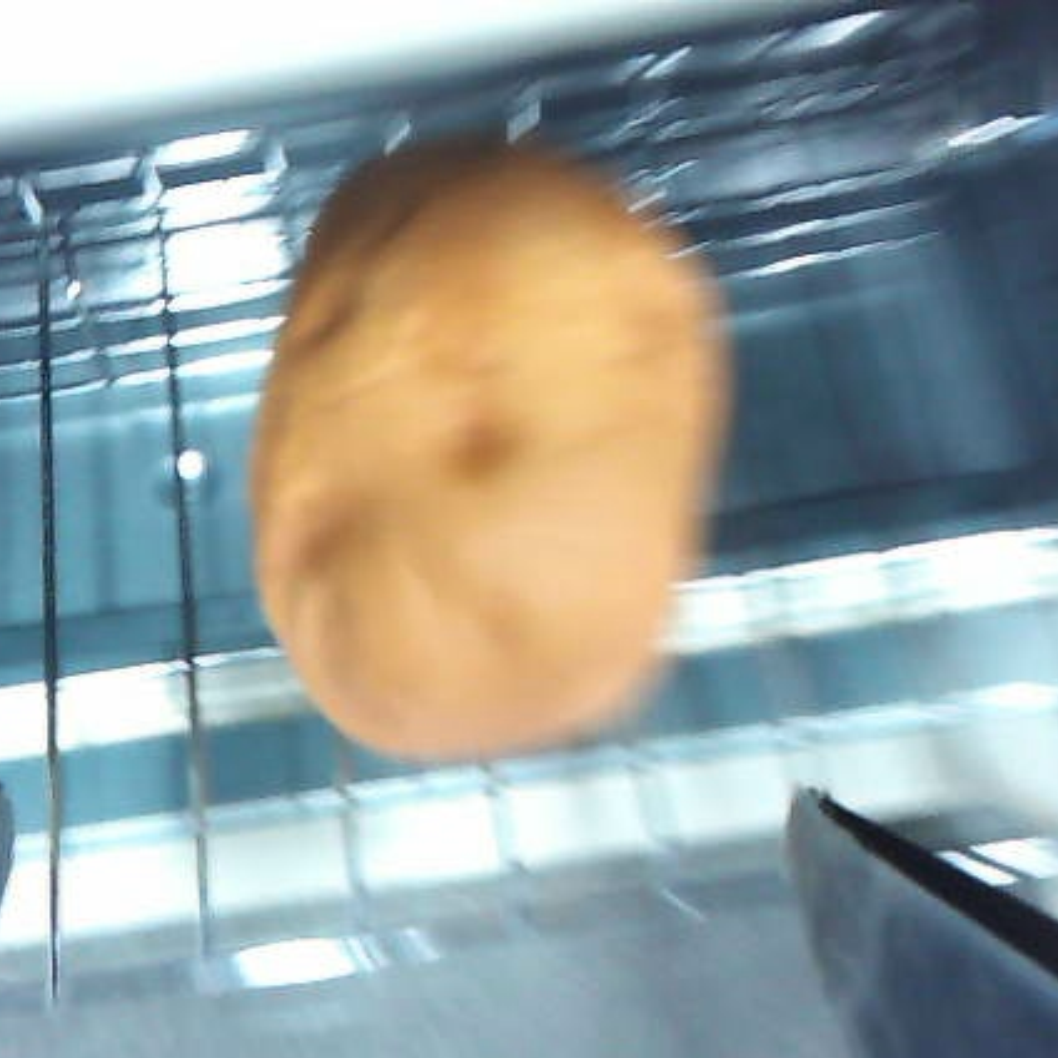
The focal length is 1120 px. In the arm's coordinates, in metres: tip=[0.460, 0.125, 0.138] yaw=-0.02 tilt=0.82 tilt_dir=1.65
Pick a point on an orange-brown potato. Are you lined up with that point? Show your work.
Orange-brown potato: pixel (495, 397)
Going straight down, the gripper lands at: (459, 926)
Offset right in the picture ≈ 0.011 m
Offset up in the picture ≈ 0.042 m
Picture right, in the arm's axes = (cos(yaw), sin(yaw)) = (cos(-0.02), sin(-0.02)) = (1.000, -0.020)
Picture up, in the arm's axes = (-sin(yaw), cos(yaw)) = (0.020, 1.000)
Move = offset right × picture right + offset up × picture up = 0.011 × (1.000, -0.020) + 0.042 × (0.020, 1.000) = (0.012, 0.042) m
Goal = tip + move = (0.460, 0.125) + (0.012, 0.042) = (0.472, 0.167) m
Length of the move = √(0.012² + 0.042²) = 0.044 m
Lined up (within 0.02 m)? 0.044 ≥ 0.02, so no
